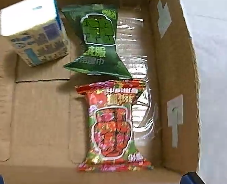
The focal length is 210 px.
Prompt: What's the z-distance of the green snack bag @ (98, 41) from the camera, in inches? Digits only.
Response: 9.1

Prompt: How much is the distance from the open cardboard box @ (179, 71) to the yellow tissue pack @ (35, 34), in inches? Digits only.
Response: 5.9

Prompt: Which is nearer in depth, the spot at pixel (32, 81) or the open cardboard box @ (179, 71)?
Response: open cardboard box @ (179, 71)

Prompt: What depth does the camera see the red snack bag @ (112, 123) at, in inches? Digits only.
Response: 8.8

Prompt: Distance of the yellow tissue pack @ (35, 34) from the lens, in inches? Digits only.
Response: 7.9

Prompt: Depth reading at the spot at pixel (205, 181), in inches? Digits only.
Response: 9.9

